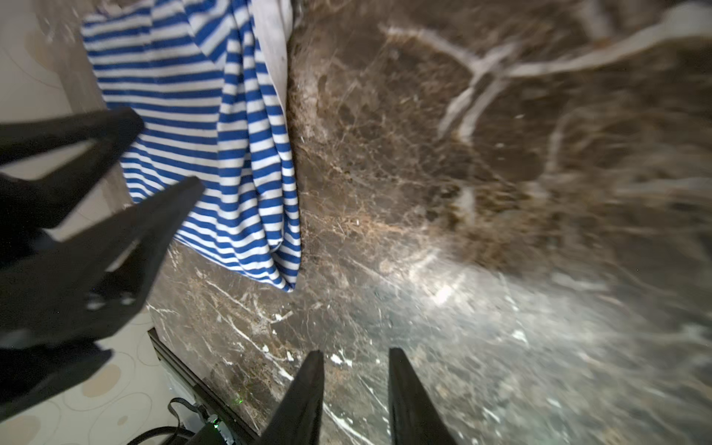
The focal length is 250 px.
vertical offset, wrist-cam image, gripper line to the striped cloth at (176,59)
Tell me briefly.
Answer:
10.3cm up relative to the gripper axis.
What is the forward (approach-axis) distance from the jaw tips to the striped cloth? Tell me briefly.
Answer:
About 11.9cm along the axis.
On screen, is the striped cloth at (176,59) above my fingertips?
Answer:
Yes.
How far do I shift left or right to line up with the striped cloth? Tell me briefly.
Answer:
For the striped cloth: 11.4cm left.
